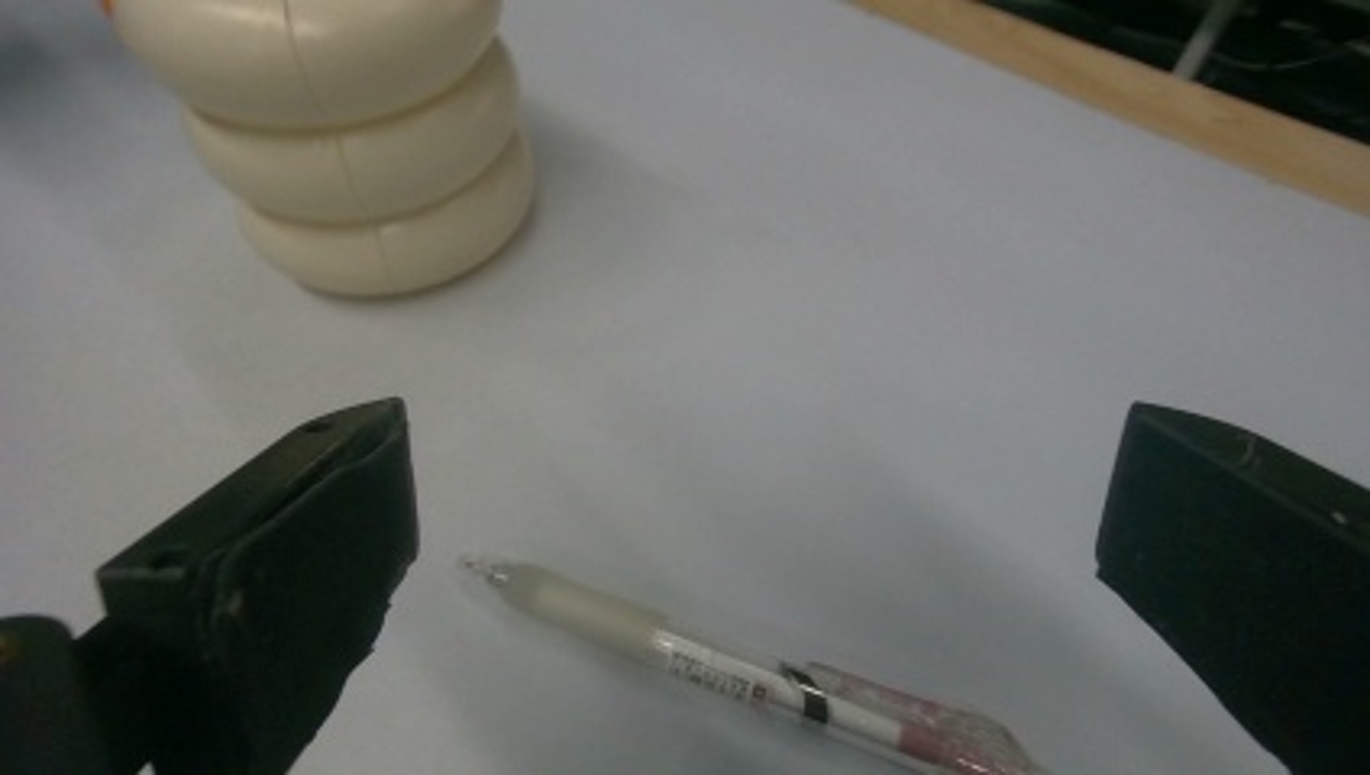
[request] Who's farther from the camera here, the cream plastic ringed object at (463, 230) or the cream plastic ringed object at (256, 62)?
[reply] the cream plastic ringed object at (463, 230)
